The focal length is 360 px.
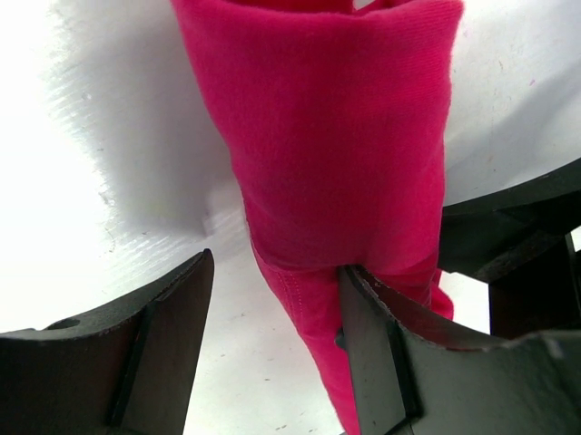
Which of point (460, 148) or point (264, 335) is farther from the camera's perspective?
point (264, 335)

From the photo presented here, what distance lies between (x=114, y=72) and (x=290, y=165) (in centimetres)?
6.3

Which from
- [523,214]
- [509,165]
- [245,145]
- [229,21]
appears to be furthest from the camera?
[509,165]

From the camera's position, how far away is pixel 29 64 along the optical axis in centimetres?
10.3

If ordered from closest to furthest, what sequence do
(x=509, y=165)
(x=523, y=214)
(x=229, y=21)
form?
(x=229, y=21) < (x=523, y=214) < (x=509, y=165)

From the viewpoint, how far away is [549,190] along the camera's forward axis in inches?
5.75

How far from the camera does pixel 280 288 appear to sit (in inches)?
6.09

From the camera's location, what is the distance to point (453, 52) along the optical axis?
0.148 m

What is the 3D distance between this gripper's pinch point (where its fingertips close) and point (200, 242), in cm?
3.7

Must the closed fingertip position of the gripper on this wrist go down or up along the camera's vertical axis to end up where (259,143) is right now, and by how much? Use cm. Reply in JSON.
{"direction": "up", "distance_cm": 4.2}

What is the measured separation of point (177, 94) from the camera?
0.399 ft

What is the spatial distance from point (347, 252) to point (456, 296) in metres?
0.177

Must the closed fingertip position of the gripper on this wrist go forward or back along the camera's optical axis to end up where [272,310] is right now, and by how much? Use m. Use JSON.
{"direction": "forward", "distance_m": 0.058}

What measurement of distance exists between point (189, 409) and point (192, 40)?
0.228m

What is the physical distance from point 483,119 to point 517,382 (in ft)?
0.557

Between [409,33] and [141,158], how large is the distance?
0.324 ft

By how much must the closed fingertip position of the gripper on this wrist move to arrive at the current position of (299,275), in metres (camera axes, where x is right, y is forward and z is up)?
(0.010, -0.004, -0.005)

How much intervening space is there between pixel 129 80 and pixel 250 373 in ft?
0.640

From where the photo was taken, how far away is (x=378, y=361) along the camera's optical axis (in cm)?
8.5

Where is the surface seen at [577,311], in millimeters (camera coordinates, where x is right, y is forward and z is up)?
(116, 141, -37)

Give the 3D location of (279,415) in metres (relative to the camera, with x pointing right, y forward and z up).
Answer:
(-0.008, 0.287, -0.160)

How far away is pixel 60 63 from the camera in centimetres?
10.5

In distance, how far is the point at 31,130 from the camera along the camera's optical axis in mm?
113

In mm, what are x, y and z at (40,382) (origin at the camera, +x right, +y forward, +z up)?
(-37, 52, -24)

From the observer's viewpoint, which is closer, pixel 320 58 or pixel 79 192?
pixel 320 58

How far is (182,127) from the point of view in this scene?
0.128m
